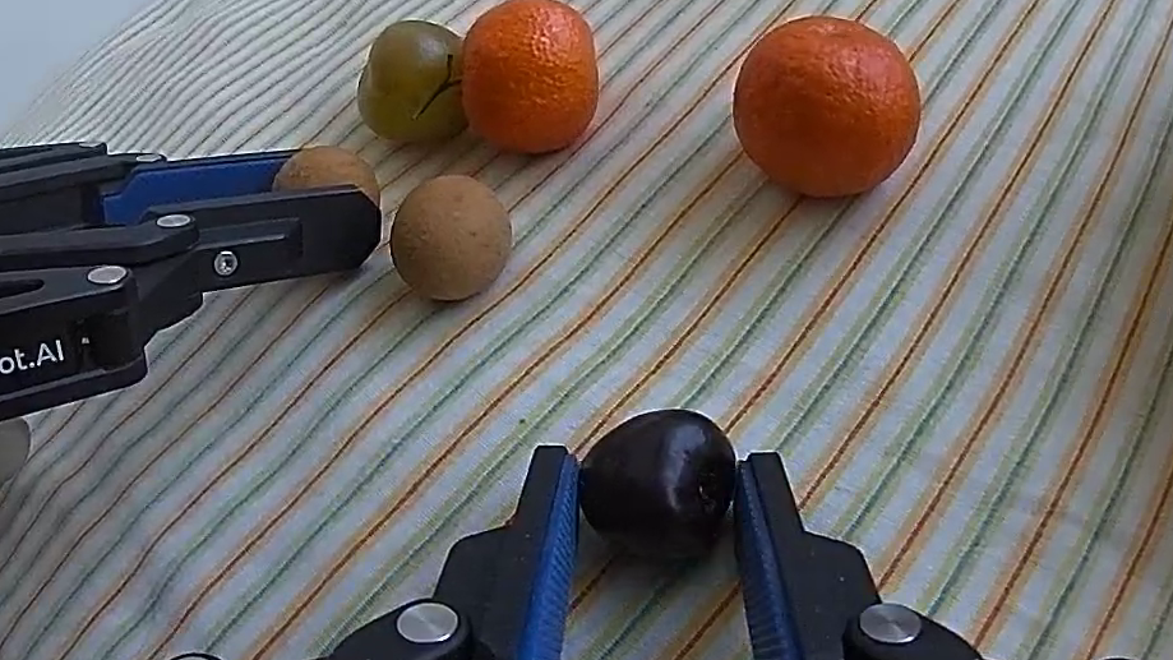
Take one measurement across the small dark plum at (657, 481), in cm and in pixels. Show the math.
True size ≈ 2.2 cm
Edge pixels: (630, 546), (688, 411)
Size in pixels = √((688 - 630)² + (546 - 411)²) = 147 px
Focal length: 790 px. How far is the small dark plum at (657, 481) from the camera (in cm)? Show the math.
Depth = focal length × true size / size in pixels = 790 × 2.2 / 147 = 11.8 cm
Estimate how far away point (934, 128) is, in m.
0.172
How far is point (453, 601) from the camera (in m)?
0.084
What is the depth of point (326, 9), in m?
0.255
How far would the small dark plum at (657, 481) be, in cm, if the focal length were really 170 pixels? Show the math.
Depth = focal length × true size / size in pixels = 170 × 2.2 / 147 = 2.5 cm
